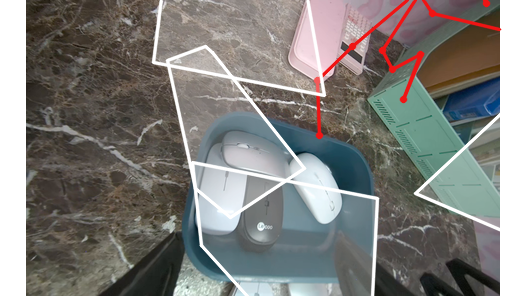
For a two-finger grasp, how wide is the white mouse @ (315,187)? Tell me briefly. The estimated width of the white mouse @ (315,187) is 6.0 cm.
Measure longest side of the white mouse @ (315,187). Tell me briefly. Tip to tip, the white mouse @ (315,187) measures about 10.6 cm.
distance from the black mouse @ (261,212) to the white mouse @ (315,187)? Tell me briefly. Going straight from the black mouse @ (261,212) to the white mouse @ (315,187) covers 9.1 cm.
